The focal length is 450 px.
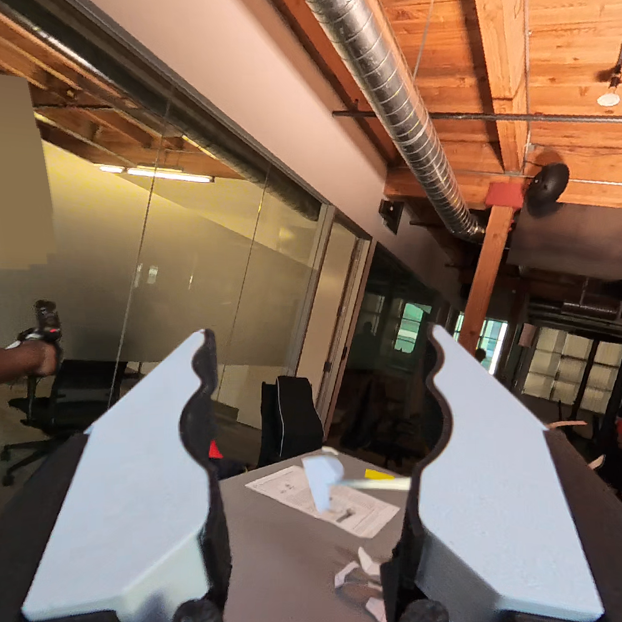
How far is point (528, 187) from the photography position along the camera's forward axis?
4.094 metres

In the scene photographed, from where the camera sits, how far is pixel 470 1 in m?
2.942

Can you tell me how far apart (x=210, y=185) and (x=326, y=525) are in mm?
2443

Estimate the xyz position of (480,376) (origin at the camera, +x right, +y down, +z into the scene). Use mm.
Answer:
(40, 17, 104)

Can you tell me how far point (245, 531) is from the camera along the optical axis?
2.229 feet

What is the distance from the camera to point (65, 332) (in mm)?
2171

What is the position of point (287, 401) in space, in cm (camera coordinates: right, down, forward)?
(-12.6, 53.2, 239.9)

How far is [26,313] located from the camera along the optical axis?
1997 mm

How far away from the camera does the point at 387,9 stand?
3220mm

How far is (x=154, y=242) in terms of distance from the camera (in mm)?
2539

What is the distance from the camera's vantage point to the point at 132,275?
2453 mm

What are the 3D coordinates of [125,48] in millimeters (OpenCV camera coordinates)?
(-839, -1144, 2239)

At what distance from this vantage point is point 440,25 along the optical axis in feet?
10.506
